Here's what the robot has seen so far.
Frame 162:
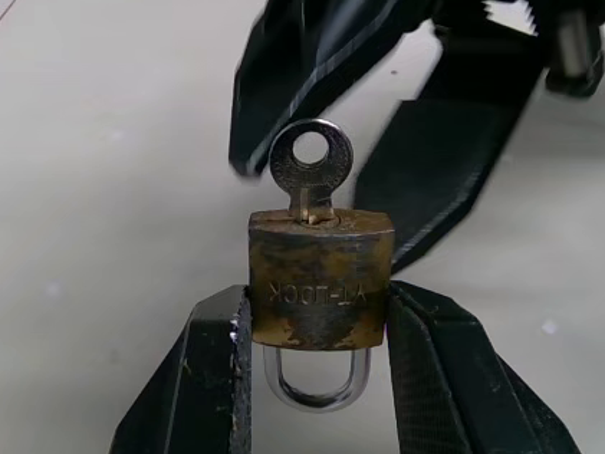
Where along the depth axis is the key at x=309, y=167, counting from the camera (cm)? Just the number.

9.4

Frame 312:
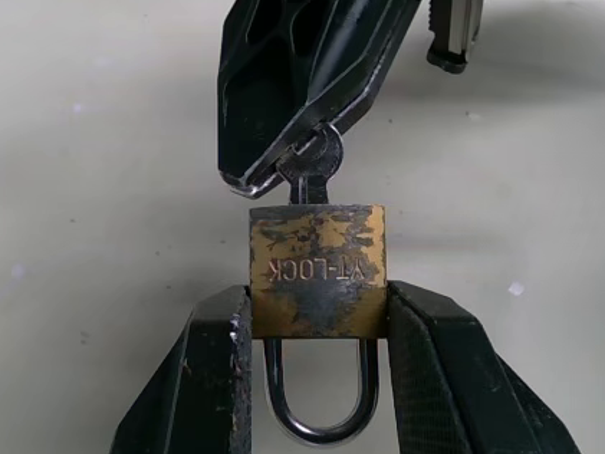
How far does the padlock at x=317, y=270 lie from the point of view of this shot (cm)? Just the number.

9.5

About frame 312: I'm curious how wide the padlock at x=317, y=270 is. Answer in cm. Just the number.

2.3

